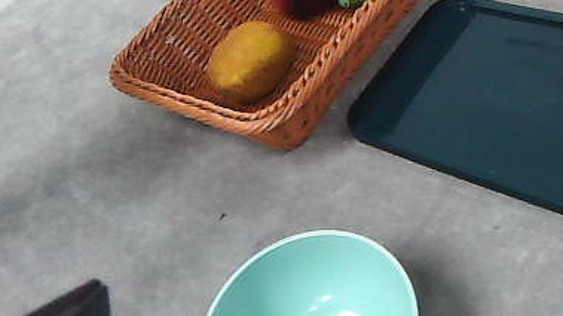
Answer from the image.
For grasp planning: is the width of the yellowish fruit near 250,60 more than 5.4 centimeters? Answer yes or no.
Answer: yes
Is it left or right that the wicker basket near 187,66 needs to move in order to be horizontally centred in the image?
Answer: right
